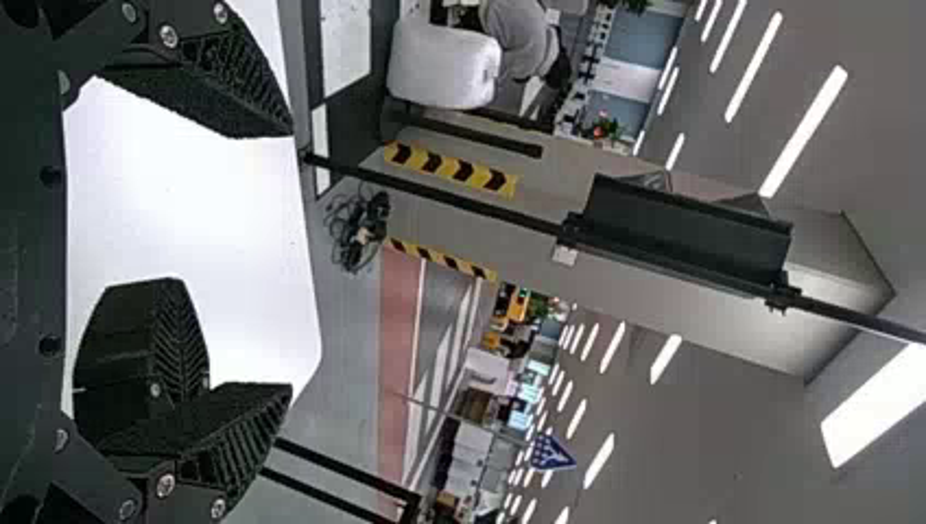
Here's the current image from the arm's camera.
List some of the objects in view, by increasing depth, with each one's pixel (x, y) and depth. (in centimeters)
ceiling light: [896, 389], 199.6 cm
yellow black striped barrier: [470, 175], 267.2 cm
yellow black striped barrier: [472, 269], 307.1 cm
ceiling light: [835, 81], 348.4 cm
ceiling light: [665, 356], 517.9 cm
ceiling light: [761, 53], 546.8 cm
ceiling light: [603, 455], 626.4 cm

